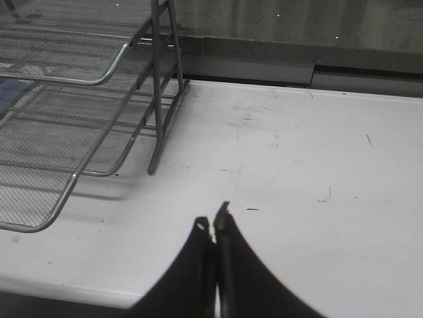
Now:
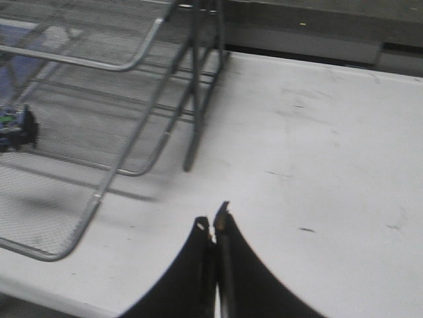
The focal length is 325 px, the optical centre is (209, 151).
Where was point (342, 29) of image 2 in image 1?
[278, 55]
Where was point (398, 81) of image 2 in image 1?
[329, 95]
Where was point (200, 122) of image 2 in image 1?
[162, 134]
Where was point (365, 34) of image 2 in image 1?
[297, 58]
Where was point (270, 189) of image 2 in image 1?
[223, 184]
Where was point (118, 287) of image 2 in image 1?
[91, 269]
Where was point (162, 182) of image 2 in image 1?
[129, 184]
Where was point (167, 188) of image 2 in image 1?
[134, 189]
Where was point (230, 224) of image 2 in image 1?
on the gripper
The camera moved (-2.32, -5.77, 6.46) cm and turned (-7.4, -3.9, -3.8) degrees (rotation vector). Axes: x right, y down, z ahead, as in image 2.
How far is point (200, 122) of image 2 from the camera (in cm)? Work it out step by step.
Match in image 1: (162, 134)
Lens distortion: small
With the camera's turn undone = (162, 134) rotated by (7.4, 3.9, 3.8) degrees = (186, 89)
Parallax in y = 89 - 122 = -33 px
Pixels from centre = 89 - 151 = -62 px
Depth = (focal length × move down - pixels from centre × move ahead) / parallax = (325 × (-5.77) - (-62) × 6.46) / (-33) = (-1875.25 - (-400.52)) / (-33) = -1474.73 / (-33) = 44.7 cm
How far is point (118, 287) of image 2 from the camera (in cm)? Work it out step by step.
Match in image 1: (91, 269)
Lens distortion: small
With the camera's turn undone = (91, 269) rotated by (7.4, 3.9, 3.8) degrees = (113, 215)
Parallax in y = 215 - 287 = -72 px
Pixels from centre = 215 - 151 = 64 px
Depth = (focal length × move down - pixels from centre × move ahead) / parallax = (325 × (-5.77) - 64 × 6.46) / (-72) = (-1875.25 - 413.44) / (-72) = -2288.69 / (-72) = 31.8 cm
